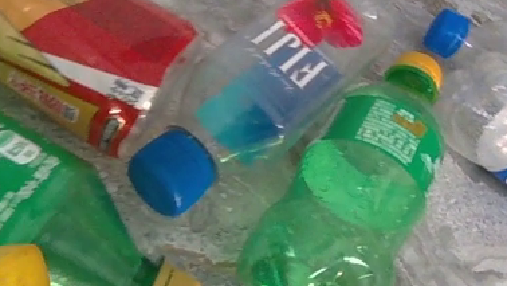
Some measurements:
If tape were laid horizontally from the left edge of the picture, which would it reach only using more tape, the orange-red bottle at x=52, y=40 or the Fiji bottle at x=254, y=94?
the Fiji bottle
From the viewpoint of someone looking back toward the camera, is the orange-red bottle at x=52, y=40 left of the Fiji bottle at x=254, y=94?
no
